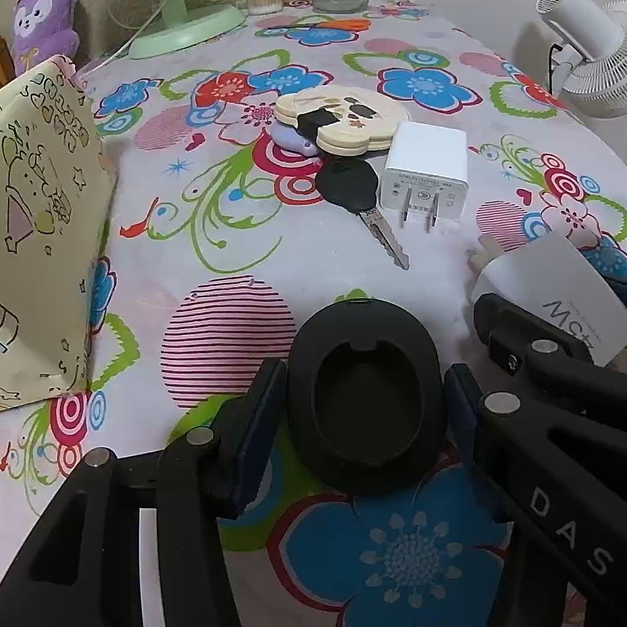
1. Is it wrong to say the black-headed key at 347,182 isn't to the right of the white fan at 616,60?
no
2. Sorting objects by depth in ascending order, with depth measured from the camera, which comes first, the white fan or the charger?
the charger
3. Name the side of the white fan where the charger is, right or left.
left
4. Rejecting the object shown lower in the frame, which of the white fan or the charger would be chosen?
the white fan
5. Would the black-headed key at 347,182 need a longer hook than the white fan to pull it in to the camera?
no
